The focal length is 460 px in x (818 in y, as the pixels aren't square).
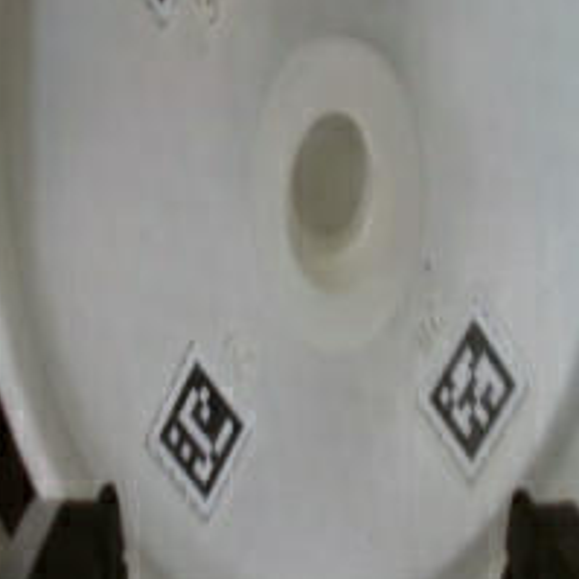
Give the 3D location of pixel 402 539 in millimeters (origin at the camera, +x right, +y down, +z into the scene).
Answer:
(39, 48, 157)

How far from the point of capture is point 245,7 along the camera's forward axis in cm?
12.8

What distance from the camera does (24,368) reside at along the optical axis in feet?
0.439

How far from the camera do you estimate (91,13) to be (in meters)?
0.127

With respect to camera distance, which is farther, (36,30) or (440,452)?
(440,452)

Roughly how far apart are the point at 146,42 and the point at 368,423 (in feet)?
0.307

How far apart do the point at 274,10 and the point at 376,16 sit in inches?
1.12

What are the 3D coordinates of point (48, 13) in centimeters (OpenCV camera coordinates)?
(-6.6, -4.3, 12.6)

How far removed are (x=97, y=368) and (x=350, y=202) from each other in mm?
83

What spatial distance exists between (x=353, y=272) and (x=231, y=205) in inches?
1.53

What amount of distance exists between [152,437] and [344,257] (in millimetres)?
70

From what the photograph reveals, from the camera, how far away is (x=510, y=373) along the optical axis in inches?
5.80

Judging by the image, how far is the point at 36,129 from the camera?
0.431ft

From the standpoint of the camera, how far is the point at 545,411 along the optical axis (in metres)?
0.150

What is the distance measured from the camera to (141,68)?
130mm

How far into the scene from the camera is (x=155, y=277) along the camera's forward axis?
13.9 centimetres

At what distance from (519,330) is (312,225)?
0.221ft

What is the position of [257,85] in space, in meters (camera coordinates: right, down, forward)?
(-0.009, -0.033, 0.131)

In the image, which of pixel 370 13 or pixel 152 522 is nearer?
pixel 370 13

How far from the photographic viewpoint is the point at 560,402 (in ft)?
0.490
